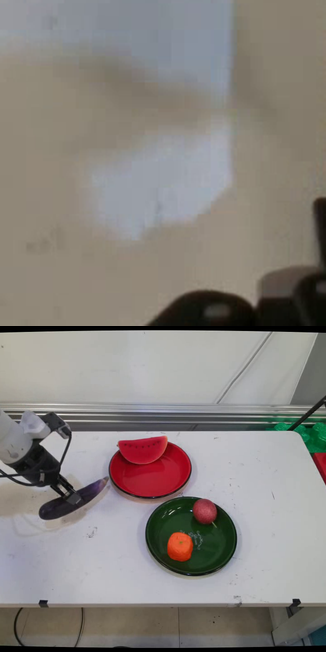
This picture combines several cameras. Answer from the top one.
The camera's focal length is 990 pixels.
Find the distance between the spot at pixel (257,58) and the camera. 24.5 centimetres
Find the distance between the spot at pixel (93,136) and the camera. 24.4 centimetres
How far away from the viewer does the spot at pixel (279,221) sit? 24.5 centimetres
